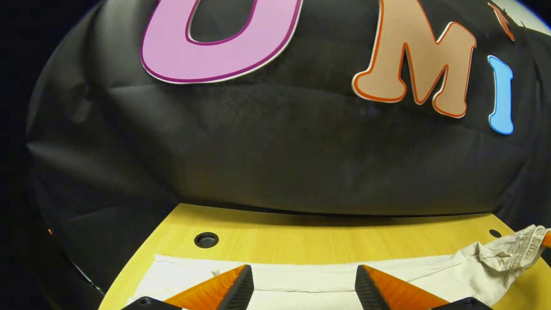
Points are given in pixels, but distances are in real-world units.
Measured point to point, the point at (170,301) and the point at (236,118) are 29.0 centimetres apart.
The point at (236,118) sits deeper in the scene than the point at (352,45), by 7.4 centimetres.
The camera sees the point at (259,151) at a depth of 34.7 centimetres.
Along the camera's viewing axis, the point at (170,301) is 7.2 centimetres out.
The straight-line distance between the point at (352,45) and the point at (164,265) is 52.0 centimetres.
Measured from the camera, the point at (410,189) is 36.3 centimetres away.
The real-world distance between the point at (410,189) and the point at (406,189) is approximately 1.0 centimetres.
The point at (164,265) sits 29.3 centimetres from the camera.
